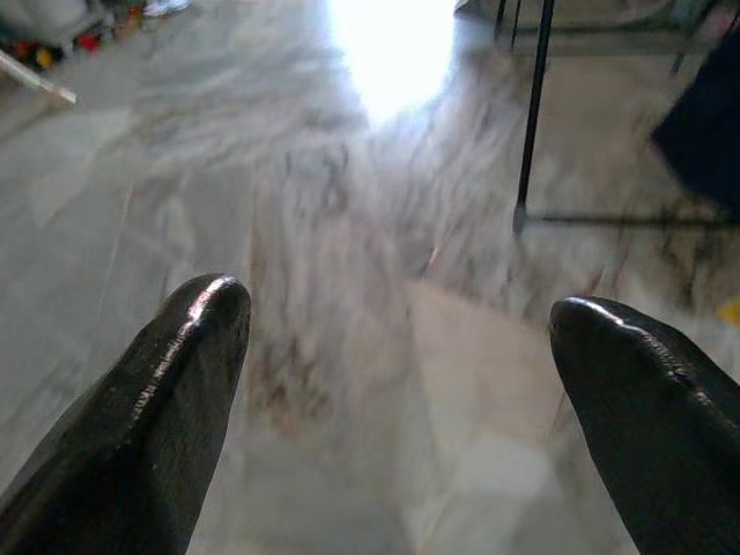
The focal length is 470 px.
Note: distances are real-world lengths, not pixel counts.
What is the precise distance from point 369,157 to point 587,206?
1.686 ft

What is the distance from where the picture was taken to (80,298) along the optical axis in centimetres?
96.2

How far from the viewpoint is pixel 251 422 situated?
0.792 metres

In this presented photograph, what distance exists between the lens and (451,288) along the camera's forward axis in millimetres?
914

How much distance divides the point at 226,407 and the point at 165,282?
97.2cm

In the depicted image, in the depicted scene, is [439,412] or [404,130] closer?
[439,412]

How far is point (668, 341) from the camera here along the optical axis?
0.241 ft

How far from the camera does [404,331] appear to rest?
87.0cm

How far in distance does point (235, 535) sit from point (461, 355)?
461 millimetres

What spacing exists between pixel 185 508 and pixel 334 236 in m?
0.951

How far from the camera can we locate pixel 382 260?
964 millimetres

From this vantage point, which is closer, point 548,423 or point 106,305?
point 548,423

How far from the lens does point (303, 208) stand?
106.8 centimetres

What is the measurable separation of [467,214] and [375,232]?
206mm

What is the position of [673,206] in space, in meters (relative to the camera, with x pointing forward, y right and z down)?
(0.990, 0.631, -0.147)

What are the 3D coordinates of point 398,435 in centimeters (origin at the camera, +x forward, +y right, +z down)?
(76.6, 3.7, 26.1)

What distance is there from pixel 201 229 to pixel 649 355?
1079 mm

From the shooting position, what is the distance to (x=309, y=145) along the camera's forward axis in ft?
3.944

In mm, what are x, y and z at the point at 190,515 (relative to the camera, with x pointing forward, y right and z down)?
(71, -28, 37)

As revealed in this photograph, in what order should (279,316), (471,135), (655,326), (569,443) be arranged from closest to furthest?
(655,326)
(569,443)
(279,316)
(471,135)

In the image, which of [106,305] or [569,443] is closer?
[569,443]

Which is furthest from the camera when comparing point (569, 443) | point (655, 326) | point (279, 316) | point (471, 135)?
point (471, 135)

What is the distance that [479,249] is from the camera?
963 mm
